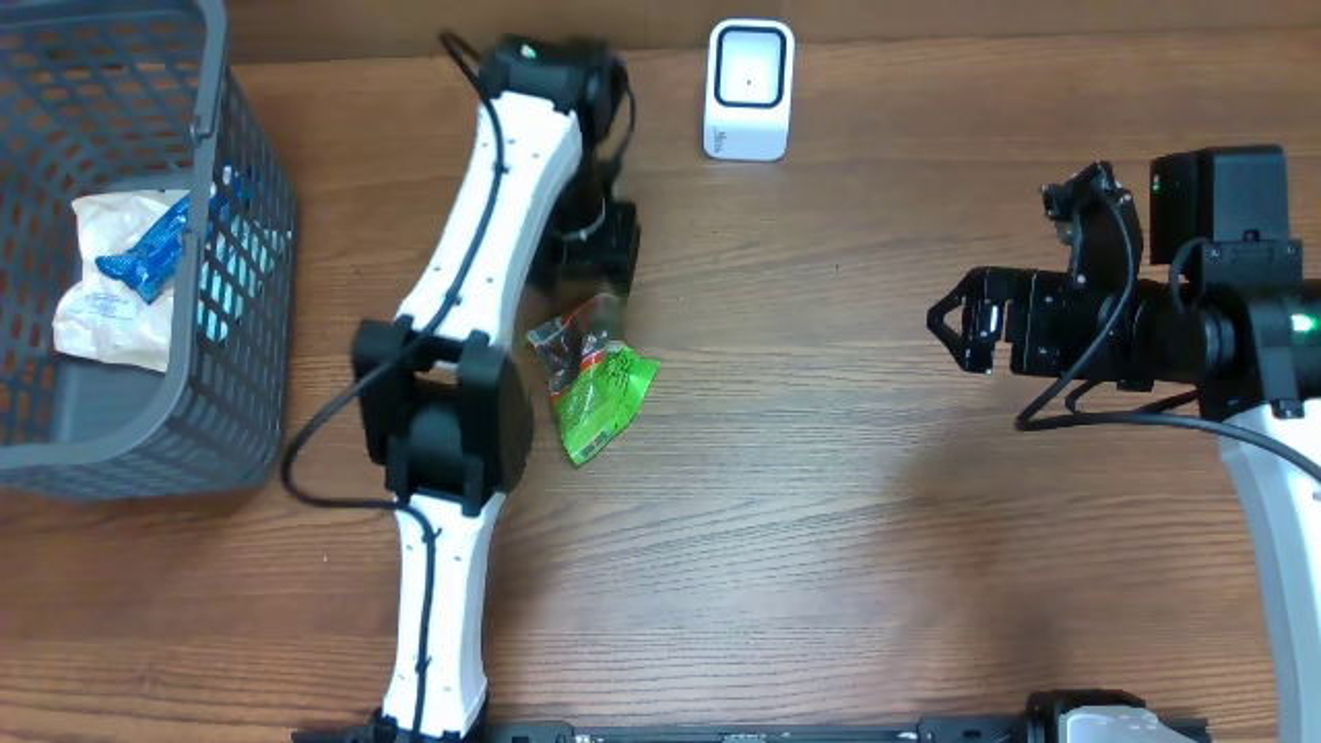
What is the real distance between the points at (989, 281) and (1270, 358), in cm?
19.3
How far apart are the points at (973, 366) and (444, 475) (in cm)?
34.2
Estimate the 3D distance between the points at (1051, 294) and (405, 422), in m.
0.409
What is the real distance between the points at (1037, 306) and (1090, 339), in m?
0.038
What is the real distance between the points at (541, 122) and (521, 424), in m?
0.191
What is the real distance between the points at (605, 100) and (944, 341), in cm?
28.6
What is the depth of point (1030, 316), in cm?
58.1
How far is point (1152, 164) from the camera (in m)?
0.521
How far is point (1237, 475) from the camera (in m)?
0.447
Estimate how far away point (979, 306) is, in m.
0.591
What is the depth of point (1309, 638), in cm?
40.3
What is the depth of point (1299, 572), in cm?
40.9
